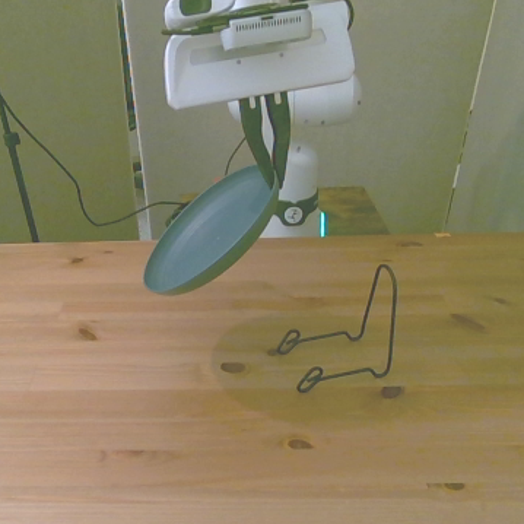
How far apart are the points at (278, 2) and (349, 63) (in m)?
0.097
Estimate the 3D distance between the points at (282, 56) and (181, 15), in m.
0.110
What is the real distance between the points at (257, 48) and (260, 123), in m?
0.073
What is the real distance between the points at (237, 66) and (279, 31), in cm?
5.6
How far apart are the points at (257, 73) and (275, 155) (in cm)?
8.5
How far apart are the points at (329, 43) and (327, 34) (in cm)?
0.9
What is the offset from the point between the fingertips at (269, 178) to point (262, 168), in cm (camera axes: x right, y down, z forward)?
-0.9, -0.8, -1.4
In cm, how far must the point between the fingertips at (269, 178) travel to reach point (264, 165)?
2.0
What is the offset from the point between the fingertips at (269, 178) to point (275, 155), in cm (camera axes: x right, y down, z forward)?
0.4, -2.2, -1.6
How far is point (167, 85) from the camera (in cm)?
57.9
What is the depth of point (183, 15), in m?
0.555
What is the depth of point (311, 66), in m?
0.590
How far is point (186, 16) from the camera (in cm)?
55.7
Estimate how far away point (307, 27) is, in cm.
58.4
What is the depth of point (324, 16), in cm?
58.1
